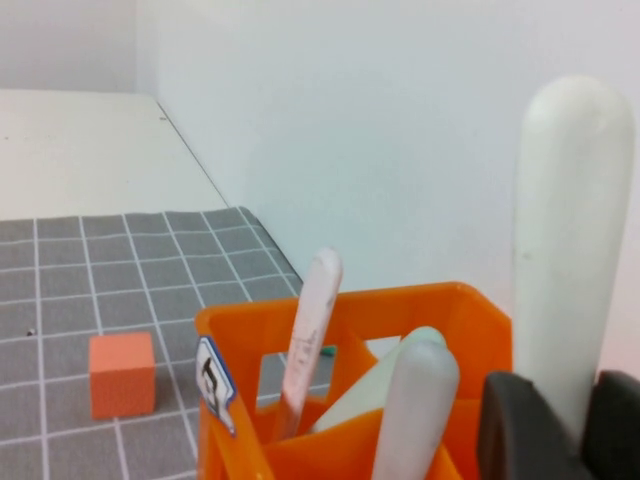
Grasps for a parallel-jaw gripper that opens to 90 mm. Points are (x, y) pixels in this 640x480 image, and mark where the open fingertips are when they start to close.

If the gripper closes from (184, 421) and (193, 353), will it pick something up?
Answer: No

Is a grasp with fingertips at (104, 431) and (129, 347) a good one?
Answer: Yes

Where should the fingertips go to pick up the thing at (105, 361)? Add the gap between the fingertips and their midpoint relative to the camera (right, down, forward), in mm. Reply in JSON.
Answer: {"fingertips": [[70, 389], [171, 380]], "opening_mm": 59, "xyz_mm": [-120, 81, 377]}

